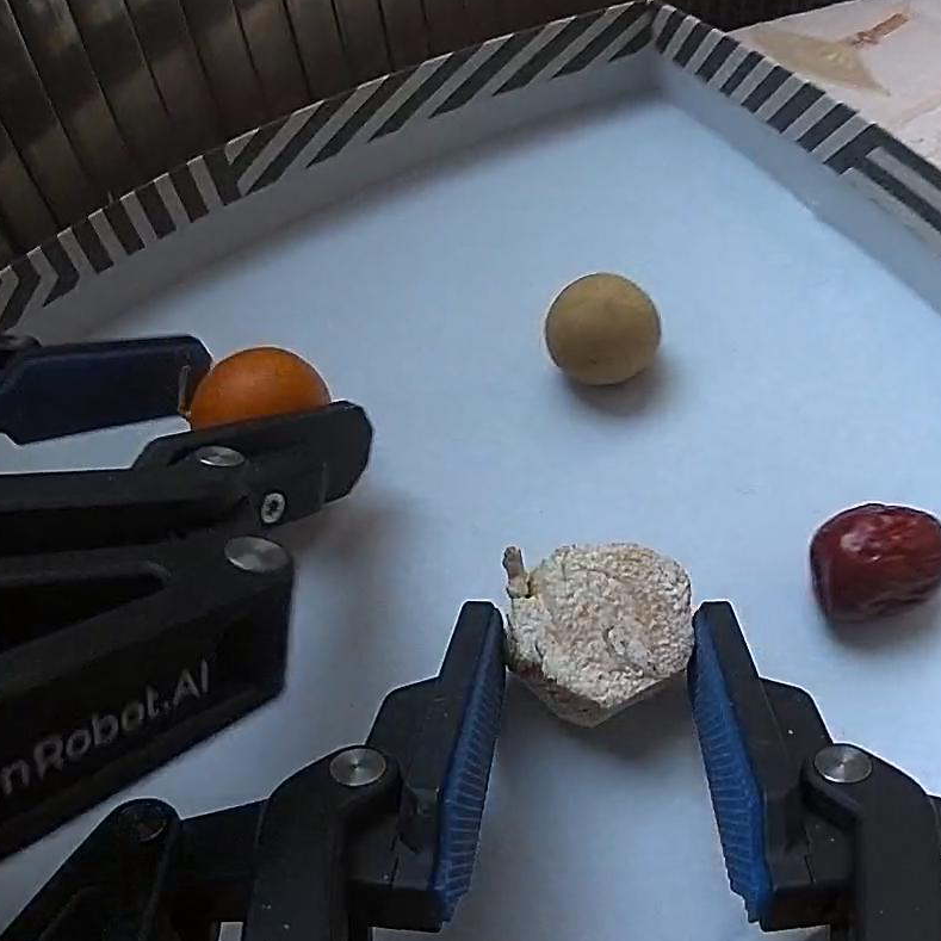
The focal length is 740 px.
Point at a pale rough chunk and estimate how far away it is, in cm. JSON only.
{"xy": [600, 618], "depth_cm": 11.2}
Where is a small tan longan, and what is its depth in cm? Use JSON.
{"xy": [600, 328], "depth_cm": 15.1}
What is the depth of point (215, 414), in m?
0.13
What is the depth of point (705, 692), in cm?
10.4
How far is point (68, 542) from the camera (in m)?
0.07
